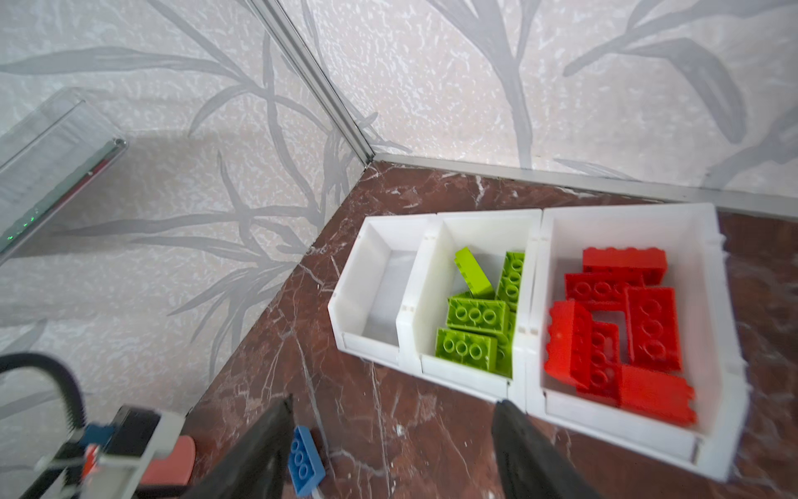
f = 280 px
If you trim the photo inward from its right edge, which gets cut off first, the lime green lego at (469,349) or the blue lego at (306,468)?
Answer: The lime green lego.
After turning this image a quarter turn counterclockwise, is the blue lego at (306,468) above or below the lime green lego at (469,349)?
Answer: Below.
